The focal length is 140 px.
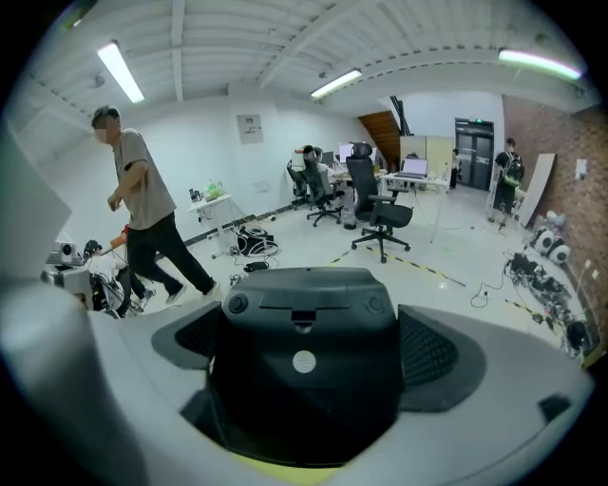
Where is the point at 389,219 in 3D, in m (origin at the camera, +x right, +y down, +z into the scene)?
(0.752, -0.176, 1.188)

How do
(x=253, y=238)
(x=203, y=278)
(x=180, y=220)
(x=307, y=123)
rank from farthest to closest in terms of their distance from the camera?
(x=307, y=123)
(x=180, y=220)
(x=253, y=238)
(x=203, y=278)

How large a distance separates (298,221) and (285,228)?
0.312 metres

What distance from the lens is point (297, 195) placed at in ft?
10.675

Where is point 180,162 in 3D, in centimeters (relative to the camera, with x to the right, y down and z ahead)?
(-222.2, -135.2, 187.3)

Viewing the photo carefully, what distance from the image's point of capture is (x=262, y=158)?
2.725 metres

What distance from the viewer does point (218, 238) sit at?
2.488 m

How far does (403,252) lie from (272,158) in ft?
9.797

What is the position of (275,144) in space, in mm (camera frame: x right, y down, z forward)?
(-671, -2061, 2769)

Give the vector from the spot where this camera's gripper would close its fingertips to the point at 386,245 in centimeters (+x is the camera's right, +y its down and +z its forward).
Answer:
(97.7, 2.2, 149.6)

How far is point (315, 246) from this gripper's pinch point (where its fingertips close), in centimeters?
174.2

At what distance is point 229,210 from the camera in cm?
270.3

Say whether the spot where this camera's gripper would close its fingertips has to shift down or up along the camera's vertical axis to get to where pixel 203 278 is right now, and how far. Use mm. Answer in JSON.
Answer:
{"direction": "down", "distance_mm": 324}

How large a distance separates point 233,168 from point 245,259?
1.889 m

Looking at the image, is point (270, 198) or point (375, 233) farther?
point (270, 198)

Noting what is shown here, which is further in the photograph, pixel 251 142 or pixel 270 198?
pixel 270 198

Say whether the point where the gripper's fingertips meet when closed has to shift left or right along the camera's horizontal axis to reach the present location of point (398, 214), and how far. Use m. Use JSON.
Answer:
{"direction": "right", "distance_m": 0.897}

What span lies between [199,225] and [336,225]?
2.626 m

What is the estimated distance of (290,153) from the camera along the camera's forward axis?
3.058 metres

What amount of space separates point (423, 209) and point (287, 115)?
11.800 feet

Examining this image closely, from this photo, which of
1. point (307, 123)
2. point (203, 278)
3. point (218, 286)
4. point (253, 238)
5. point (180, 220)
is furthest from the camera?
point (307, 123)

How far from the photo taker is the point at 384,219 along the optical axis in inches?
47.96

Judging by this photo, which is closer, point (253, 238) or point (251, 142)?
point (253, 238)

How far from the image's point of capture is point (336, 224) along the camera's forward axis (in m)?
2.335

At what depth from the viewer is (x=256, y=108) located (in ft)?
7.320

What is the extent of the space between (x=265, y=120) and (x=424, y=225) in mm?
3559

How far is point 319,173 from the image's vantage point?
6.498 ft
